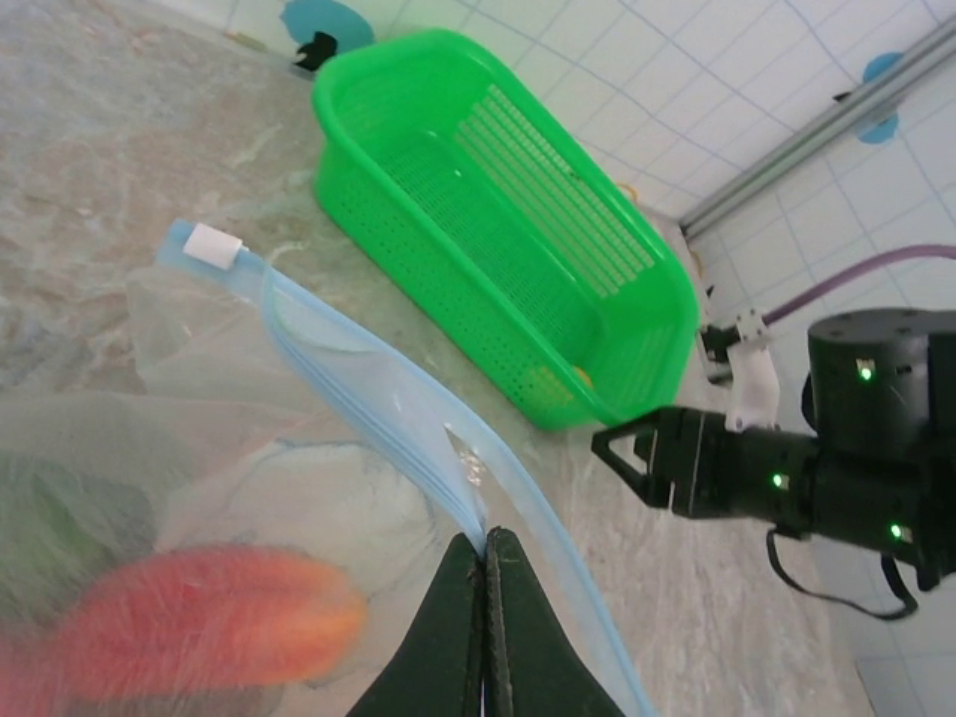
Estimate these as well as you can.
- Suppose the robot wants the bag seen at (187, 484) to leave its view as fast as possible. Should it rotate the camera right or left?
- right
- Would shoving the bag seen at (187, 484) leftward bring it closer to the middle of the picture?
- no
